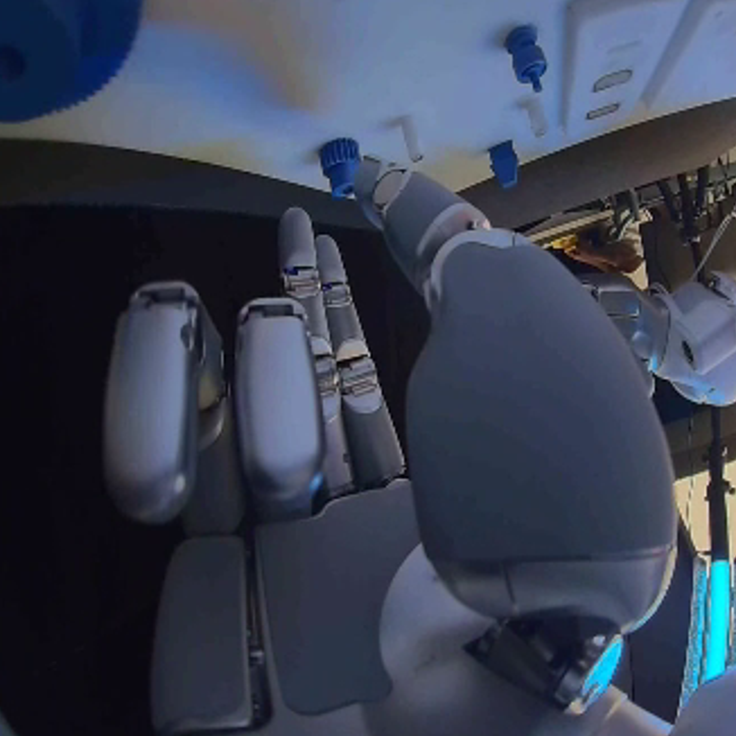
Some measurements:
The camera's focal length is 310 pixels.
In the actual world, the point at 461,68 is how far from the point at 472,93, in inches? 0.9 inches
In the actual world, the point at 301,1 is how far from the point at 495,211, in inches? 15.7 inches
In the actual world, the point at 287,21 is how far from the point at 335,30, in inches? 0.7 inches
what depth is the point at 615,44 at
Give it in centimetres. 7.0 centimetres
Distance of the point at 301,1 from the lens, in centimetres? 6.0 centimetres
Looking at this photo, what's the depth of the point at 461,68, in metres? 0.102 metres
